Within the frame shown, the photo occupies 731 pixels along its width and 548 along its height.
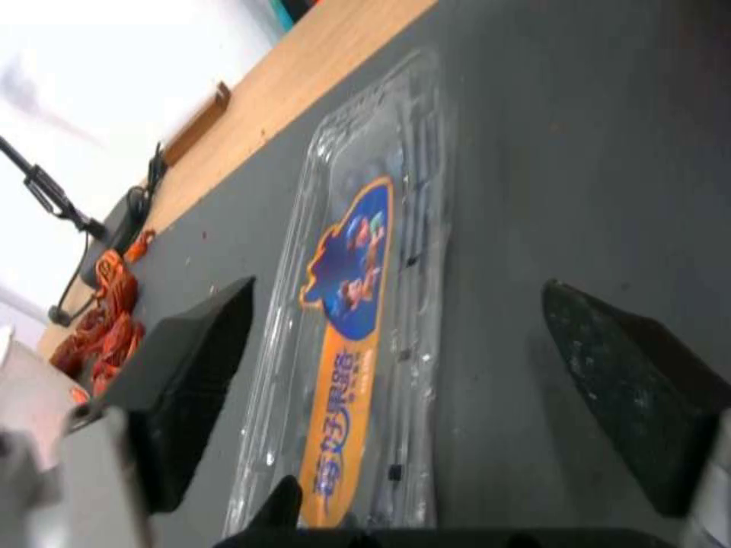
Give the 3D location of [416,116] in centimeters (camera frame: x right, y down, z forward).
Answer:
(3.6, -8.7, 26.3)

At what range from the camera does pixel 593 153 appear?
169mm

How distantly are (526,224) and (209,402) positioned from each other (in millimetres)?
149

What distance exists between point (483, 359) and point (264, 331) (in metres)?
0.16

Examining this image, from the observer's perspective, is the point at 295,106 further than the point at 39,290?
No

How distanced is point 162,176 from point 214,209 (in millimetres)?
290

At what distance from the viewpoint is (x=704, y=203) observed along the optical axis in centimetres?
13.4

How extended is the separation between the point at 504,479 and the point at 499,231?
3.44 inches

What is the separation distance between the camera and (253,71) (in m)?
0.57

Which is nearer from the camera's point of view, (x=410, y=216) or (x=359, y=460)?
(x=359, y=460)

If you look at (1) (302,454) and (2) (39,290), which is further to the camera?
(2) (39,290)

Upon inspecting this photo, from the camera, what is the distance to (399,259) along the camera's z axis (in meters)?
0.21

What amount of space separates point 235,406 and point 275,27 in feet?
2.18

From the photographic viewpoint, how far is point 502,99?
0.720ft

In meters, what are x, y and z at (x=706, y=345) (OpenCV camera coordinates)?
(0.109, 0.016, 0.117)

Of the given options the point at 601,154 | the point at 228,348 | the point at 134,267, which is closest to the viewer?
the point at 228,348

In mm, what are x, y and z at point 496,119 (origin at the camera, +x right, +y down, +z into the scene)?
(77, -70, 216)

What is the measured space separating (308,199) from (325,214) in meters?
0.03

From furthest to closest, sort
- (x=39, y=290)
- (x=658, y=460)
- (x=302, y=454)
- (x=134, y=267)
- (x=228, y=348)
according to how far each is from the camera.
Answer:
(x=39, y=290), (x=134, y=267), (x=302, y=454), (x=228, y=348), (x=658, y=460)

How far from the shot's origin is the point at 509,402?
147 mm

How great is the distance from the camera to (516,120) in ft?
0.68

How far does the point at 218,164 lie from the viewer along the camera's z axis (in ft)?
1.60

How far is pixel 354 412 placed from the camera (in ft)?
0.62
